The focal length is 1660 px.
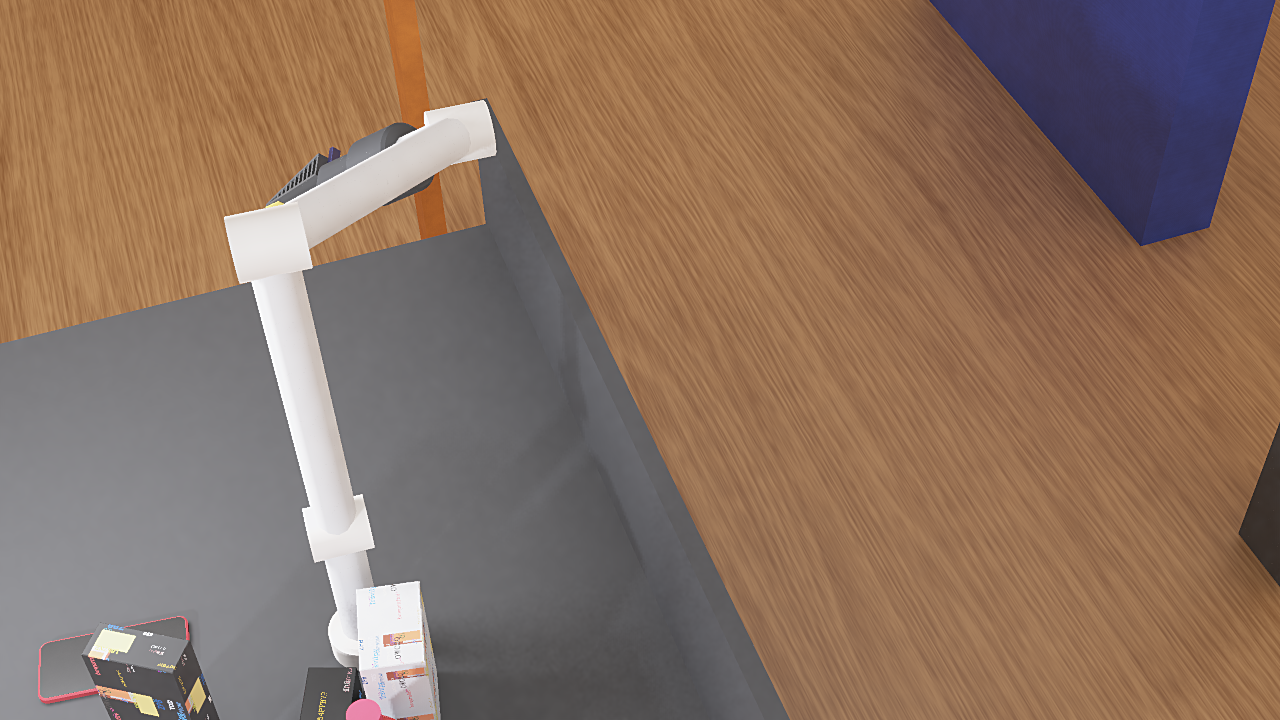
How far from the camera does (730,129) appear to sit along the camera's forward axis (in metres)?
3.233

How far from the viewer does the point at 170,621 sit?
1702mm

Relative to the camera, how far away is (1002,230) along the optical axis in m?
3.008

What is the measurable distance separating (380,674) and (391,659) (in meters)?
0.017

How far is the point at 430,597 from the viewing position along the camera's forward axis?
5.660 ft

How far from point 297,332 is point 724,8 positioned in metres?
2.352

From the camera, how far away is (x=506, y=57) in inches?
134.57

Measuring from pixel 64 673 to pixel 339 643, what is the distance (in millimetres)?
279

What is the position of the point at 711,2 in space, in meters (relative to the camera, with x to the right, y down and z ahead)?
(0.152, -0.760, 3.540)

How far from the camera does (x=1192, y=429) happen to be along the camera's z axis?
2.663 meters

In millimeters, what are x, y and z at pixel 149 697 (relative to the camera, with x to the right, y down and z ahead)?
(-439, 302, 1489)

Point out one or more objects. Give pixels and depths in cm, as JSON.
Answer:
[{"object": "box", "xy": [397, 652], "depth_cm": 149.8}]

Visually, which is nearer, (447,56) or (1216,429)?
(1216,429)

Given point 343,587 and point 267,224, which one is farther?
point 343,587

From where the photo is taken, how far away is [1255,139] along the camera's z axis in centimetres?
317.3

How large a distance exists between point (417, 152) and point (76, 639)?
0.644 m

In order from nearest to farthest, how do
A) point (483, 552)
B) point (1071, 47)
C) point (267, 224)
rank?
point (267, 224)
point (483, 552)
point (1071, 47)

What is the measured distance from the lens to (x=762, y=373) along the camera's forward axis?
2772 millimetres
